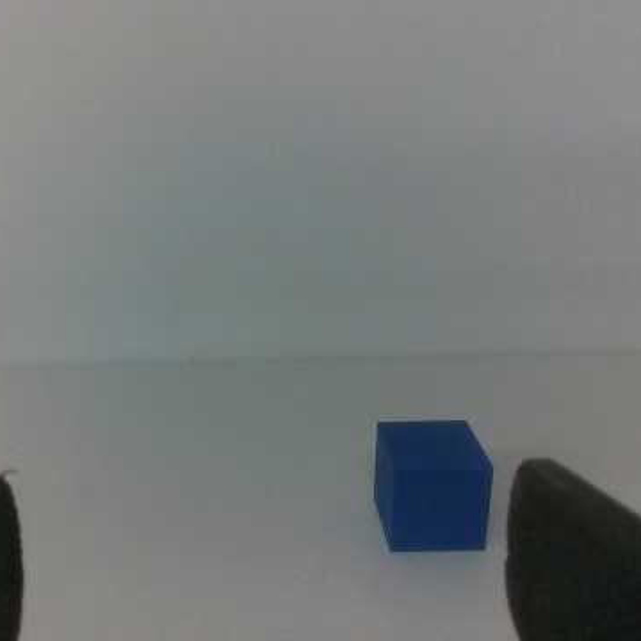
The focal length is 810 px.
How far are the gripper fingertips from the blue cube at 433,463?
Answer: Roughly 12.3 in.
